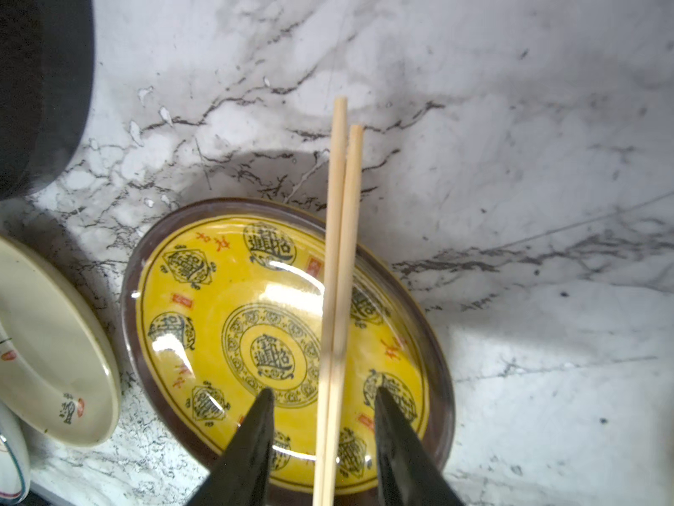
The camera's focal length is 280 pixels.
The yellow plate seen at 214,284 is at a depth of 13 centimetres.
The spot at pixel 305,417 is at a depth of 14 centimetres.
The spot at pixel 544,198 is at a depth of 9 centimetres.
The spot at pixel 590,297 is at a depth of 10 centimetres.
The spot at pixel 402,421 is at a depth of 8 centimetres.
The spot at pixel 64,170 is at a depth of 14 centimetres.
